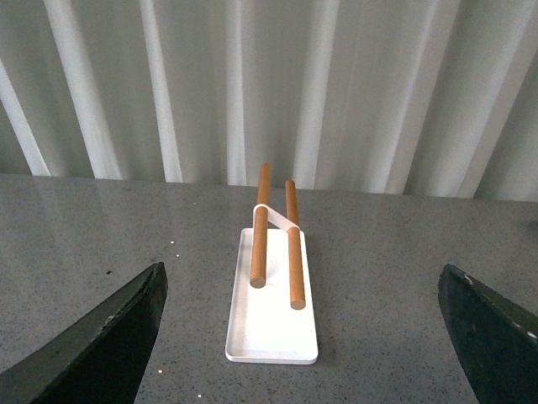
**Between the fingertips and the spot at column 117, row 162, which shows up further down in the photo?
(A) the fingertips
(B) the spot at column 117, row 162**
A

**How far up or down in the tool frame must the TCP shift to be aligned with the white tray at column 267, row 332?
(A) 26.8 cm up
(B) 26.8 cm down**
B

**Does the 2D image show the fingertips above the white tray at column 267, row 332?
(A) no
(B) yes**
B

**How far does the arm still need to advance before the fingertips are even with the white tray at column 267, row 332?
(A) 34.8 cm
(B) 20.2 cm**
B

